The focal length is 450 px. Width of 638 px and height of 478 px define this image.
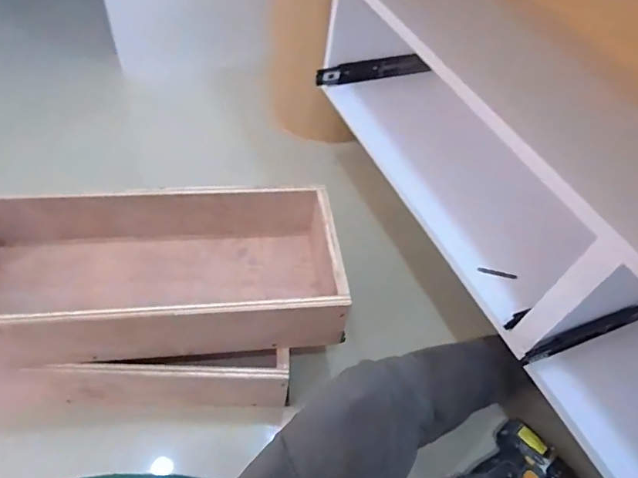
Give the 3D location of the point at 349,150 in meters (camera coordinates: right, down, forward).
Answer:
(0.072, -0.219, 1.191)

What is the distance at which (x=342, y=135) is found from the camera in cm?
118.9

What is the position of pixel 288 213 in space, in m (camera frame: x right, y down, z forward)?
(-0.060, -0.045, 0.852)

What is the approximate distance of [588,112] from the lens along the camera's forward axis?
0.791 metres

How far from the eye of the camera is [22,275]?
2.392ft

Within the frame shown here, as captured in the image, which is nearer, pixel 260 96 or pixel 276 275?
pixel 276 275

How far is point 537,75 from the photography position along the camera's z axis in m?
0.849

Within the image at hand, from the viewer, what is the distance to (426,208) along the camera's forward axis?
876 millimetres

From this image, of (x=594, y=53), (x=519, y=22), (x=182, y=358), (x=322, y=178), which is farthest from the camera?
(x=322, y=178)

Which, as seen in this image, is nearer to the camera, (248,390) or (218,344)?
(218,344)

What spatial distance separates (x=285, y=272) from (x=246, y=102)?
2.108 ft

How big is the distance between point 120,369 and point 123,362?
0.055 feet

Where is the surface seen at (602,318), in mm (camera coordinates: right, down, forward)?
(401, 115, 665)

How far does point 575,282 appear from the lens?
0.564 m

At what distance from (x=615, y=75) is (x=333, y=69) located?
0.520 meters

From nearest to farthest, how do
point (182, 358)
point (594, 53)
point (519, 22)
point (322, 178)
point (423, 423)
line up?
point (423, 423)
point (182, 358)
point (594, 53)
point (519, 22)
point (322, 178)

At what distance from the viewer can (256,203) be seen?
82.4cm

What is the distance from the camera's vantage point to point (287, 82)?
121.1 centimetres

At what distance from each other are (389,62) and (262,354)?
27.89 inches

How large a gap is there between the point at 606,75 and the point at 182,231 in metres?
0.726

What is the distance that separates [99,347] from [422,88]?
2.865 ft

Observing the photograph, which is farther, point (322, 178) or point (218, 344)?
point (322, 178)

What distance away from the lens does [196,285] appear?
2.582ft
